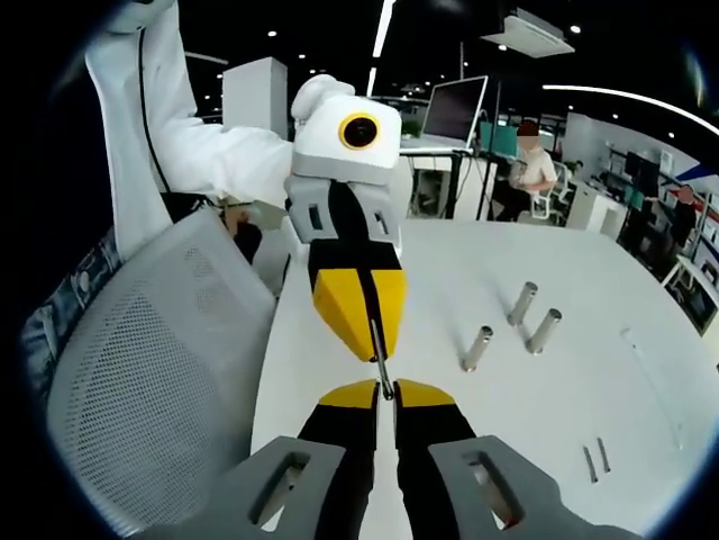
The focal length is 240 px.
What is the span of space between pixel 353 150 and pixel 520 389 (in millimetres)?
281

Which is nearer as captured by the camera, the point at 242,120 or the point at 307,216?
the point at 307,216

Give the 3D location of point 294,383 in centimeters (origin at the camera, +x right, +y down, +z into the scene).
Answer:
(-8.1, 11.1, 22.1)

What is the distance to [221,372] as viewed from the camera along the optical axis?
21.2cm

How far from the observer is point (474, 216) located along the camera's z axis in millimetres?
2029

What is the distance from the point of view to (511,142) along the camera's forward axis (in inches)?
53.21

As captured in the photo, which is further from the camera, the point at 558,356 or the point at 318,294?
the point at 558,356

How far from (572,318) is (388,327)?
1.207ft

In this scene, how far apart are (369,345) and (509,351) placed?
233 mm

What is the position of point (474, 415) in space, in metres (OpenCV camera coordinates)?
(0.099, 0.137, 0.190)

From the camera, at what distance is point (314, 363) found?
0.243 metres

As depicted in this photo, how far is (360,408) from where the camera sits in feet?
0.267

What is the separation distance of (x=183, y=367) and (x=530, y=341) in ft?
1.305

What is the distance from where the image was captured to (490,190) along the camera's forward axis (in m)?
1.943

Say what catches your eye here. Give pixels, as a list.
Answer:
- thin cotter pin [381, 358]
- mesh chair [158, 372]

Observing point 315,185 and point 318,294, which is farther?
point 315,185

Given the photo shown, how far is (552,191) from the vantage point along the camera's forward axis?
253.1 cm

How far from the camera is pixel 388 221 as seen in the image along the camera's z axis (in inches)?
6.37
